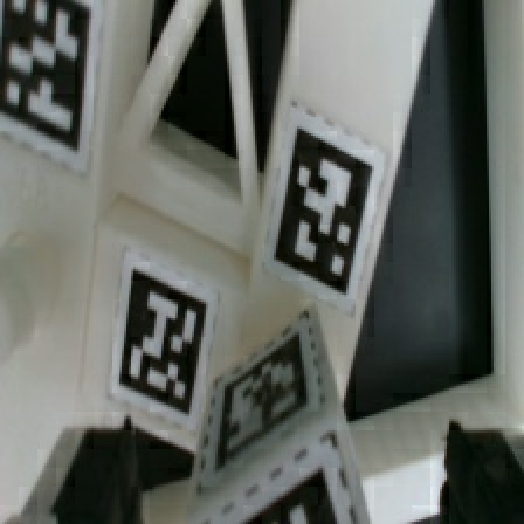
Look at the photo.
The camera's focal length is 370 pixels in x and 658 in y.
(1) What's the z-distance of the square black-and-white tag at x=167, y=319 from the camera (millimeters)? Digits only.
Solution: 97
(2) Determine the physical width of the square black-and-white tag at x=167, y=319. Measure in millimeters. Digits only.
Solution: 24
